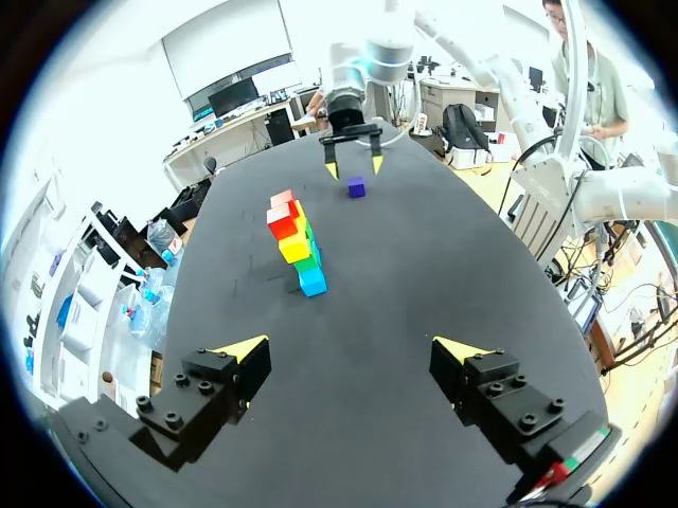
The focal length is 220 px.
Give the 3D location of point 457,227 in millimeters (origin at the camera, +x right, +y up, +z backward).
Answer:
(187, 55, -352)

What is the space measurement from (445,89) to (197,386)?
2.17 metres

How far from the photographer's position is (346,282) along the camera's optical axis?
325 millimetres

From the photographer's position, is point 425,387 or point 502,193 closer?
point 425,387

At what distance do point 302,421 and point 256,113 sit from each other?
260.2 centimetres

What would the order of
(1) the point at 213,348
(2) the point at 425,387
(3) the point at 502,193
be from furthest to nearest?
(3) the point at 502,193 > (1) the point at 213,348 > (2) the point at 425,387

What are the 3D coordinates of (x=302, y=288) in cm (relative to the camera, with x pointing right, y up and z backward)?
(-6.4, -4.1, -30.1)

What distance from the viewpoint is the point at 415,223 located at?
373 millimetres

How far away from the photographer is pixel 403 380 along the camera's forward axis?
0.740ft

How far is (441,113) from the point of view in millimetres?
1574

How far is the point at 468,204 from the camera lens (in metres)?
0.38

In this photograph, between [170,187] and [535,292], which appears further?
[170,187]

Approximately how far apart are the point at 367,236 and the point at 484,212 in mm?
234

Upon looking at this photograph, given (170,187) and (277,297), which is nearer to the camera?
(277,297)

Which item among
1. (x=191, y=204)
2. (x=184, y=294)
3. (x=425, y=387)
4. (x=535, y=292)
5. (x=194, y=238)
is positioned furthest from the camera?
(x=191, y=204)

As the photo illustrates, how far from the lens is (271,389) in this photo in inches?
9.41

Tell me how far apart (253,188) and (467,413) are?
0.65 metres

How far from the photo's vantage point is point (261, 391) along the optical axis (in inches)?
9.46

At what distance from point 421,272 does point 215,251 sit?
0.42 meters

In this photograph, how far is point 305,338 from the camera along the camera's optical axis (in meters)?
0.28

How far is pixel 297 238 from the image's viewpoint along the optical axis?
0.875 feet

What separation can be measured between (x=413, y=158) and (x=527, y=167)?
0.35 metres

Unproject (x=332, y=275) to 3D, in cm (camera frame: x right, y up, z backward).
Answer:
(-2.6, -2.6, -33.7)
